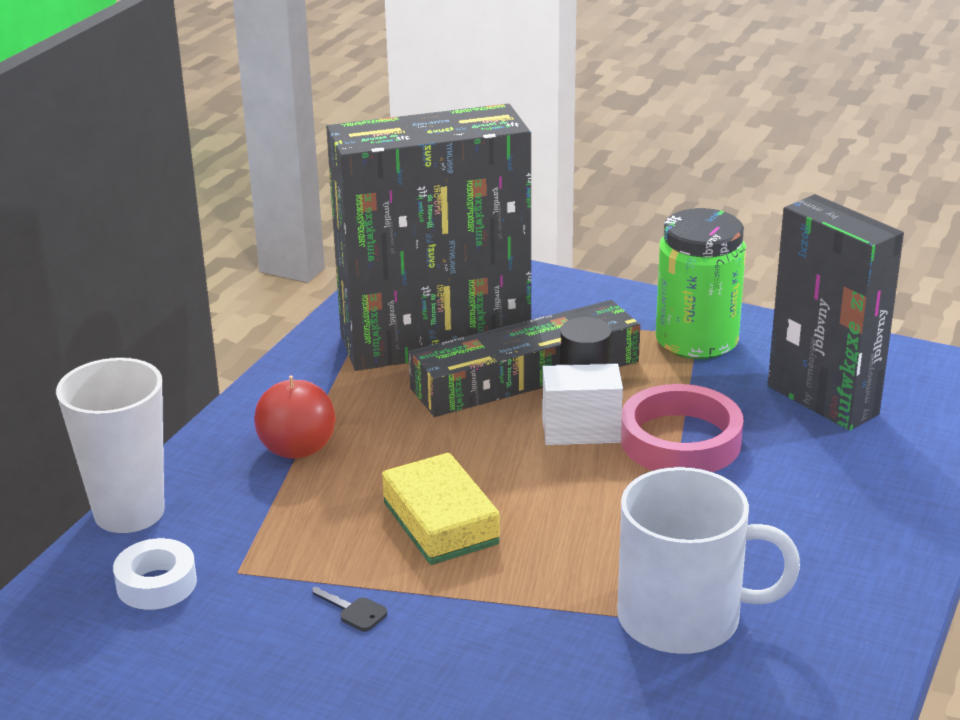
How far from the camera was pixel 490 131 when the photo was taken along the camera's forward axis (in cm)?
133.9

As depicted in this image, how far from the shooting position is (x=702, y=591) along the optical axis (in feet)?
3.503

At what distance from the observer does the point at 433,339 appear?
4.640 feet

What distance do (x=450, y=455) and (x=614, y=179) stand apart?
257.6 centimetres

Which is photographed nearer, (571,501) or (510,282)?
(571,501)

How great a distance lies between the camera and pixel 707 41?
4511mm

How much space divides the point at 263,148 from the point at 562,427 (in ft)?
6.696

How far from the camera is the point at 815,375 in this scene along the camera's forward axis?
1.329 m

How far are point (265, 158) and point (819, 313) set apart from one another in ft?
6.845

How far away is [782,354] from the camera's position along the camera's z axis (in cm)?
135.1

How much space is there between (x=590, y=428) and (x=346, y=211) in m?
0.266

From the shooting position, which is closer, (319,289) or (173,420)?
(173,420)

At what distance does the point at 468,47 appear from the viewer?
2.668 meters

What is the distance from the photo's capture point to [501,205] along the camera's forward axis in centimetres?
136.5

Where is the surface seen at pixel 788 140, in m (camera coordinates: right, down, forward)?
(0.744, -0.530, 3.927)

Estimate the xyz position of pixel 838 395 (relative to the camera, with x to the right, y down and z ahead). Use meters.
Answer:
(0.290, 0.029, 1.316)

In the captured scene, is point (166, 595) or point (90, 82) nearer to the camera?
point (166, 595)
